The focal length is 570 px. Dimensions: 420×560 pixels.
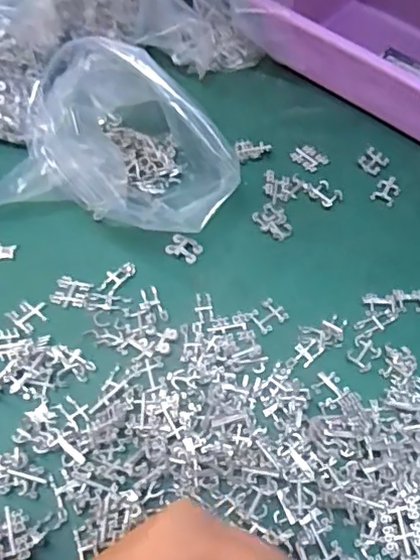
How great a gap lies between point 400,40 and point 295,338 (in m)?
0.40

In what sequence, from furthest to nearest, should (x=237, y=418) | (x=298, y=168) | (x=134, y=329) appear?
(x=298, y=168)
(x=134, y=329)
(x=237, y=418)

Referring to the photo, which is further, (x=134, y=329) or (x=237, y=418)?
(x=134, y=329)

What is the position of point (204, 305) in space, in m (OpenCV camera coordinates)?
(-0.003, 0.021, 0.458)

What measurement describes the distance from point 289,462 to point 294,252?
187 millimetres

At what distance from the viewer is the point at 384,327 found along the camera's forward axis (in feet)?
1.43

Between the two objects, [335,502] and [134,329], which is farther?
[134,329]

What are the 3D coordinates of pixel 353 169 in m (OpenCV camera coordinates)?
(0.137, -0.104, 0.537)

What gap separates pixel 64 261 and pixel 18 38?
0.821 feet

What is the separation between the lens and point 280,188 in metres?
0.53

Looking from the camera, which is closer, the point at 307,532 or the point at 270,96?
the point at 307,532

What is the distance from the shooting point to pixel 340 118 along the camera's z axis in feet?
1.89

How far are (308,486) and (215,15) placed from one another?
517mm

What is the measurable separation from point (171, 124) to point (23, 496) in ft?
1.12

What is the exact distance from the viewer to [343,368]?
420 mm

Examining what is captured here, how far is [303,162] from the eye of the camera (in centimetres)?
54.6

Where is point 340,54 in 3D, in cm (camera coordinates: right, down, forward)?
(12.1, -20.4, 52.5)

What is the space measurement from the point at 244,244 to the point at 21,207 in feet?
0.65

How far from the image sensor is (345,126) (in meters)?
0.57

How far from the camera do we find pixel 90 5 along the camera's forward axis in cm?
63.6

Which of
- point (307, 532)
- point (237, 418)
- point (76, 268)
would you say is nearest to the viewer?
point (307, 532)

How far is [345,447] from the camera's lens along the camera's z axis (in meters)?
0.37

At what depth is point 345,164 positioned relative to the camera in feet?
1.78
